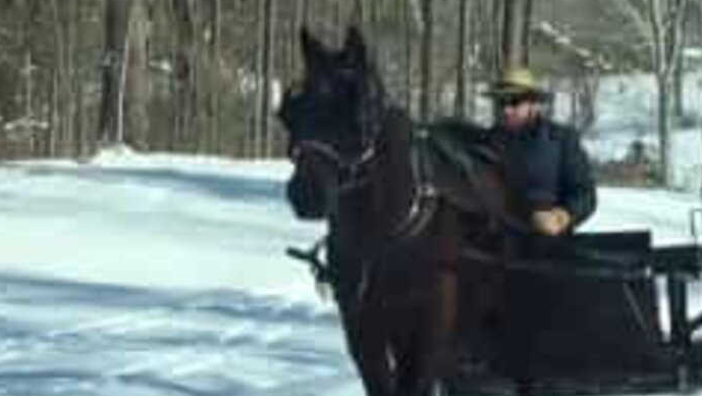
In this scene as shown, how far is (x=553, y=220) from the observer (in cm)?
1178

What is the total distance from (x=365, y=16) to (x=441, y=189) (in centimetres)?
5441

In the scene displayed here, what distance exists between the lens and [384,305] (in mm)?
10412

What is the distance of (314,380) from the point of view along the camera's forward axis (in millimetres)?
19247

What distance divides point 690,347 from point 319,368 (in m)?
8.67

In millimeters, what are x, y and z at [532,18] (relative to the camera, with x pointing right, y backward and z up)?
(5471, -74713, 5397)

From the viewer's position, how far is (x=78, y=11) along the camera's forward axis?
56285 mm

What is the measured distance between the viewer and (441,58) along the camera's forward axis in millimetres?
78680

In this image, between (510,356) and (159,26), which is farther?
(159,26)

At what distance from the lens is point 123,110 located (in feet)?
161

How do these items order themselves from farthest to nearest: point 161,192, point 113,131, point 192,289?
point 113,131
point 161,192
point 192,289

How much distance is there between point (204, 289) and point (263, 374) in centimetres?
975

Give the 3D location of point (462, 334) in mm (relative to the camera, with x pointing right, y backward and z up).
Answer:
(520, -11600, -637)

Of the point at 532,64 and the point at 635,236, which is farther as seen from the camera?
the point at 532,64

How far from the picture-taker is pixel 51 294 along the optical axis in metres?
28.0

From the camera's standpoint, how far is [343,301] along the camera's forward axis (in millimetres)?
10411

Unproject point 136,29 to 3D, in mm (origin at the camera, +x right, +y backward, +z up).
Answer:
(-4110, -47661, 3226)

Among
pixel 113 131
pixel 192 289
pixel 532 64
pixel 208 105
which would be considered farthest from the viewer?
pixel 532 64

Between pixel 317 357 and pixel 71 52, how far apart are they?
32698 mm

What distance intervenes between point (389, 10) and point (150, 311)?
47985 mm

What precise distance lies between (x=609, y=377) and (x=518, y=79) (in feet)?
5.05

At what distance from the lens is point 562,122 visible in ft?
43.7
